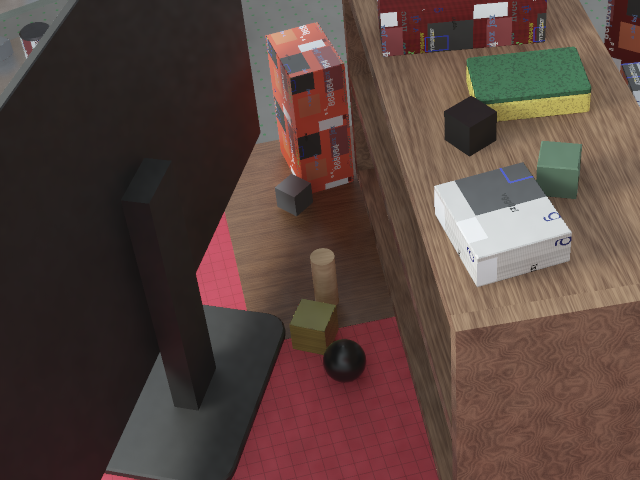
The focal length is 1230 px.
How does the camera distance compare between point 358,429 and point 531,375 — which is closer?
point 531,375

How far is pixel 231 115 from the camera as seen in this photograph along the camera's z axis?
1.263 metres

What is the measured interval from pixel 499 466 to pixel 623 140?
284 mm

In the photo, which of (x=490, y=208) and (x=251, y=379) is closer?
(x=490, y=208)

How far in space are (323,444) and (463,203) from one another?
0.341 metres

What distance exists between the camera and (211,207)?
123.7 centimetres

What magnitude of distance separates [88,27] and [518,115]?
14.27 inches

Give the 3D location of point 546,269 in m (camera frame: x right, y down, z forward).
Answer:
(0.167, 0.022, 0.908)

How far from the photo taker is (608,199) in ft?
3.139

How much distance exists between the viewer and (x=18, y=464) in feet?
2.921

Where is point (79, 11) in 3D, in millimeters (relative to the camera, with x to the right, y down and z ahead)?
(-176, -167, 900)

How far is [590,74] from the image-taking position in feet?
3.524

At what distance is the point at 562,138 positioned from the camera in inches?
39.94

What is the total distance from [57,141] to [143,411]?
38.7 centimetres

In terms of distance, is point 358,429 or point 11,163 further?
point 358,429

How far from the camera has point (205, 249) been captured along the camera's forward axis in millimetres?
1234

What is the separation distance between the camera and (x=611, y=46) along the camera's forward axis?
1.335 metres
